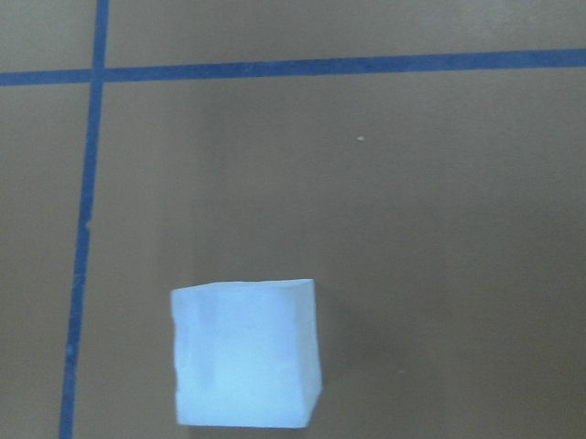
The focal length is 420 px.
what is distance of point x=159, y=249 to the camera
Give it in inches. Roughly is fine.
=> It's roughly 11 inches from the lens.
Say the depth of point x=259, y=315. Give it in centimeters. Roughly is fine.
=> I'd say 20 centimeters.
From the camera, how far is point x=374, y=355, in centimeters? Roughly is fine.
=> About 24 centimeters from the camera.
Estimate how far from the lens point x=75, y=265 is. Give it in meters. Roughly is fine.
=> Point x=75, y=265 sits about 0.28 meters away.
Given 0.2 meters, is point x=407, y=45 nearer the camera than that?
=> No.
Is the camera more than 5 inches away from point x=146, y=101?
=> Yes.
